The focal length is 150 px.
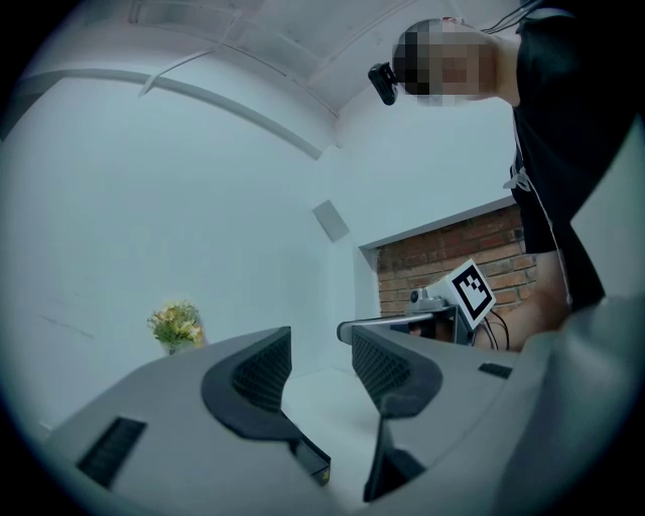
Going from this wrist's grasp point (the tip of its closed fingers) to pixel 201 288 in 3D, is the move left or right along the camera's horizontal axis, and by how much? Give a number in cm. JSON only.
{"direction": "left", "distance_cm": 42.3}

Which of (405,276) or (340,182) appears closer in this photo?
(405,276)

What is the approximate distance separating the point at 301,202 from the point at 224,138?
54.0cm

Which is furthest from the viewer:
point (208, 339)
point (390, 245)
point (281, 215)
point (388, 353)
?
point (390, 245)

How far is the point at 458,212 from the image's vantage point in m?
0.476

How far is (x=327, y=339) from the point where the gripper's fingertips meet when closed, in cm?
73.9

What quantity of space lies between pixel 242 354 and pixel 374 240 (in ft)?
2.534

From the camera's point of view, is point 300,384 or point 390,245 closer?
point 300,384

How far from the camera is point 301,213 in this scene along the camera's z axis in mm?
819

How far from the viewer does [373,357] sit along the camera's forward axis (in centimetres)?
7.4

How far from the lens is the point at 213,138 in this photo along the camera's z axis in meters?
0.532

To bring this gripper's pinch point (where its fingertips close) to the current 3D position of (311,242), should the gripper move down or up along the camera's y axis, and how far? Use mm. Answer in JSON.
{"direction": "up", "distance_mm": 134}

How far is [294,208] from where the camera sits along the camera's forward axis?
0.792 meters

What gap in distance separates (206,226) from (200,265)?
0.493 ft

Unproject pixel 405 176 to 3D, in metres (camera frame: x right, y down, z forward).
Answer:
(0.432, -0.416, 0.674)

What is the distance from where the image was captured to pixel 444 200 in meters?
0.519

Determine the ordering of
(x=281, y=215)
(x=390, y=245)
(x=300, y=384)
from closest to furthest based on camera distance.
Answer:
1. (x=300, y=384)
2. (x=281, y=215)
3. (x=390, y=245)

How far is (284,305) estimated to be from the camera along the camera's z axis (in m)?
0.639

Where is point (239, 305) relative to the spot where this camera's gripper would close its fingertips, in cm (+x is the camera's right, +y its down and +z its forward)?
(-31.7, 12.9, 40.5)

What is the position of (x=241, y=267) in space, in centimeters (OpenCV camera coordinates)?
(-31.3, 4.1, 55.1)

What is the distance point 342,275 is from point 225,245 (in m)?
0.573

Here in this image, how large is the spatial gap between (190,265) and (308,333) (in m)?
0.574

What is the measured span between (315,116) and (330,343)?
174.5 centimetres

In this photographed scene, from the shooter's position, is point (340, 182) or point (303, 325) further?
point (340, 182)

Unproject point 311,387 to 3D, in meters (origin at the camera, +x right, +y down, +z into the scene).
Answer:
(-0.041, 0.542, 0.516)

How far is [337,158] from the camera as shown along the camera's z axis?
3.013 feet

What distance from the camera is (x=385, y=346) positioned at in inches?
2.58
